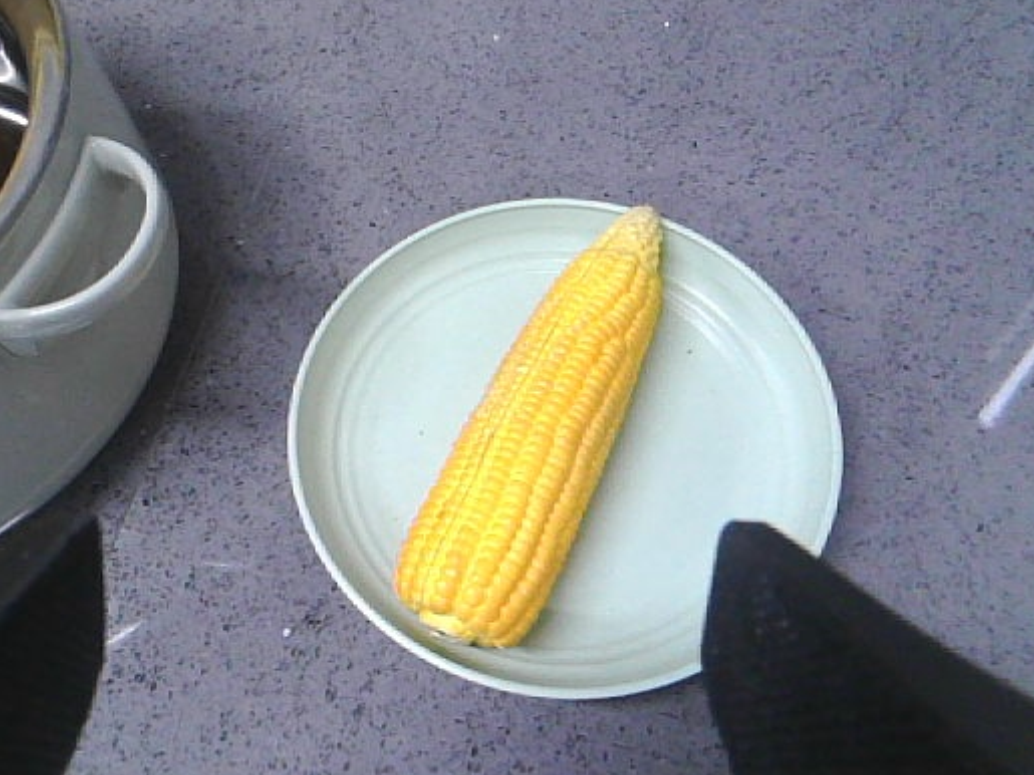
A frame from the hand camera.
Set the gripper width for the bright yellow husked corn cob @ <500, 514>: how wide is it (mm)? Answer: 47 mm, roughly.
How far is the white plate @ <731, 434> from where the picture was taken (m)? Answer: It's 0.372 m away.
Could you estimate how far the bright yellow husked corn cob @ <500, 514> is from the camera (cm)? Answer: It's about 32.6 cm away.
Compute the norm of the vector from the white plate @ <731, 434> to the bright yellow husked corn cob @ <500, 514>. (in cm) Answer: Close to 10.3 cm.
